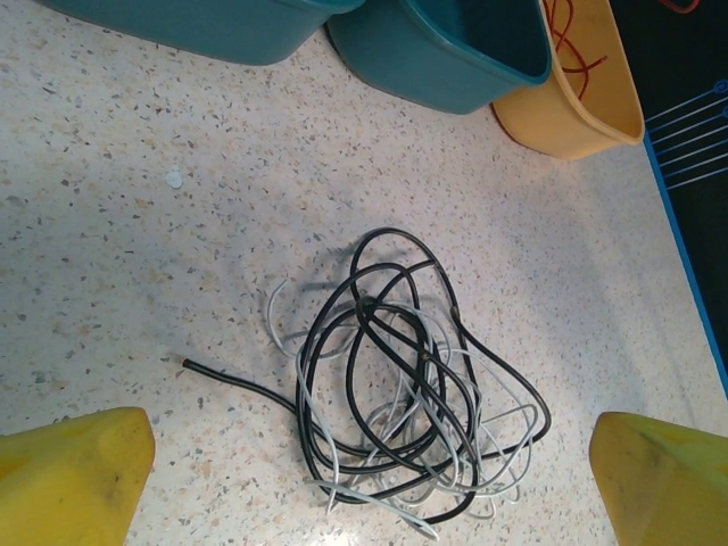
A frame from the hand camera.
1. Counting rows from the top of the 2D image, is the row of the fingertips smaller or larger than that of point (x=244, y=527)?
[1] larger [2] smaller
[2]
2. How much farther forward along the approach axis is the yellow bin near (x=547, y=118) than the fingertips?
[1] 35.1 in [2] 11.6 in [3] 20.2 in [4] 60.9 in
[2]
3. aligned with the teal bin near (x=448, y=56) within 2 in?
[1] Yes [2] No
[2]
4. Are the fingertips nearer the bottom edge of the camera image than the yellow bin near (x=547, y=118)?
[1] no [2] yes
[2]
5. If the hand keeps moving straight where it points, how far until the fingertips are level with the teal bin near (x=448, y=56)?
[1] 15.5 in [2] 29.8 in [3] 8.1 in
[3]
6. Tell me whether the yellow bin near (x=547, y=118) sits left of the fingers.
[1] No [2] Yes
[1]
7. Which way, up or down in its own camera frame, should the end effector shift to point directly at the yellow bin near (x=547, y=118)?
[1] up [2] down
[1]
